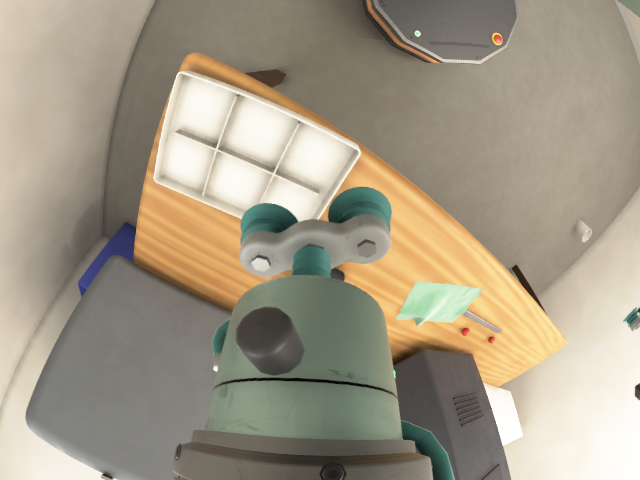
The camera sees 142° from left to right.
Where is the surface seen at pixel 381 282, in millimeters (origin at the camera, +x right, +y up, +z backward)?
(140, -97, -572)

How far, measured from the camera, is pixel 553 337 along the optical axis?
0.874 meters

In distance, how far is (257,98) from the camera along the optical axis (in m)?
0.316

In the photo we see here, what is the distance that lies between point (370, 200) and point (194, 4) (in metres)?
1.218

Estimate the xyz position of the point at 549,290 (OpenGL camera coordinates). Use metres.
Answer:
(2.129, -0.468, -1.700)

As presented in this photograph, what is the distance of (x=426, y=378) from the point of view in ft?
2.043

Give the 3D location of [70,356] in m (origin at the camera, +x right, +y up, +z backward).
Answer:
(-0.486, -0.227, -0.298)

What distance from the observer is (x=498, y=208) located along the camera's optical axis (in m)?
1.253

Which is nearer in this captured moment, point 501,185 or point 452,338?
point 452,338

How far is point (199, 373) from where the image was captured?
0.464 metres

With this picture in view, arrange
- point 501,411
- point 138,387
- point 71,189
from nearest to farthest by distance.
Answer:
point 138,387
point 71,189
point 501,411

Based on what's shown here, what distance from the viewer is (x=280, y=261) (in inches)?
4.60

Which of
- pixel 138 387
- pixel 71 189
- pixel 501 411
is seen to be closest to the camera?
pixel 138 387

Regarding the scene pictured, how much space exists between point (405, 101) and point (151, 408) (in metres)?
1.287

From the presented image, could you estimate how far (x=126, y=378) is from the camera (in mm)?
356

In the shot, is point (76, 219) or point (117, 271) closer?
point (117, 271)

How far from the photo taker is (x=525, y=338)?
0.825 m

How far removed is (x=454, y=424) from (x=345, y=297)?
29.93 inches

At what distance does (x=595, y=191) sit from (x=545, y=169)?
0.715m

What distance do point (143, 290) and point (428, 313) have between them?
2.329 feet

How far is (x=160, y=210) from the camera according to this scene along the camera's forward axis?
0.456 m

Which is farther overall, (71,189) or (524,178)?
(524,178)

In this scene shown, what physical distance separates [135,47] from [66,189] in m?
0.743
